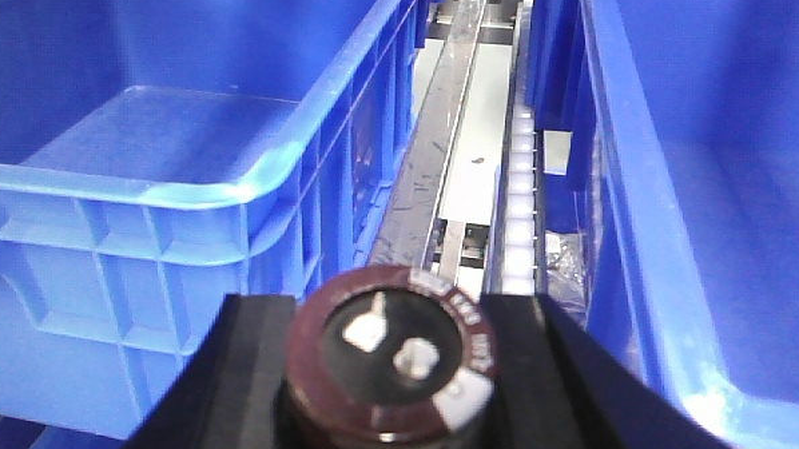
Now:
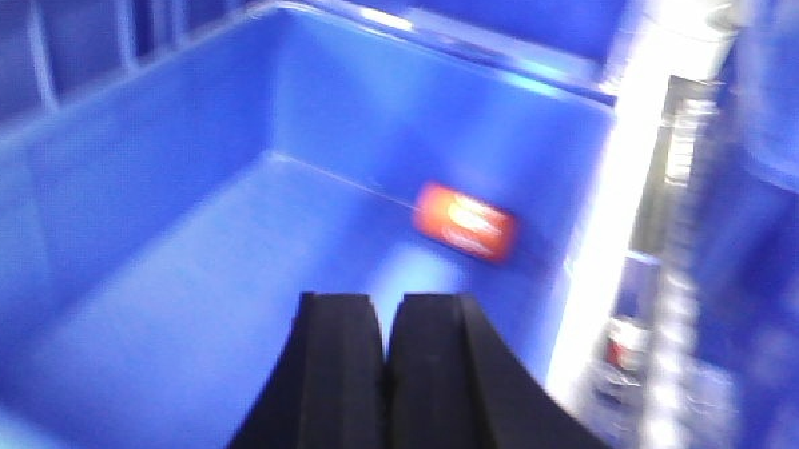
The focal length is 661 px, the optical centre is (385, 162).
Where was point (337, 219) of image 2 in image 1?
[202, 118]
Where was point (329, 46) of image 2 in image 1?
out of view
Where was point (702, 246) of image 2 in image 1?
[535, 74]
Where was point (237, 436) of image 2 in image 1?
on the gripper
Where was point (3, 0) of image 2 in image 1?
out of view
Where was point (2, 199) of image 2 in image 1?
out of view
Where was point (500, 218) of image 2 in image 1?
hidden
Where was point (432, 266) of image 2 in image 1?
hidden
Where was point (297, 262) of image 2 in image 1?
[166, 151]
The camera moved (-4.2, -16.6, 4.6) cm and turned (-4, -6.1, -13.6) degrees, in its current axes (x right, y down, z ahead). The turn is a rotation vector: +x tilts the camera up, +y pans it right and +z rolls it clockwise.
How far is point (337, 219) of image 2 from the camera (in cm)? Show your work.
In image 1: (202, 118)
Lens distortion: small
Corrected for the turn = (202, 118) rotated by (4, 6.1, 13.6) degrees = (294, 40)
Shift in y = 40 - 219 = -179 px
Pixels from centre = 40 - 162 = -122 px
Depth = (focal length * move down - pixels from centre * move ahead) / shift = (661 * (-16.6) - (-122) * 4.6) / (-179) = (-10972.6 - (-561.2)) / (-179) = -10411.4 / (-179) = 58.2 cm
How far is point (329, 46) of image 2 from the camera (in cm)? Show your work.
In image 1: out of view, so can't triangulate
Estimated depth ≈ 56.6 cm
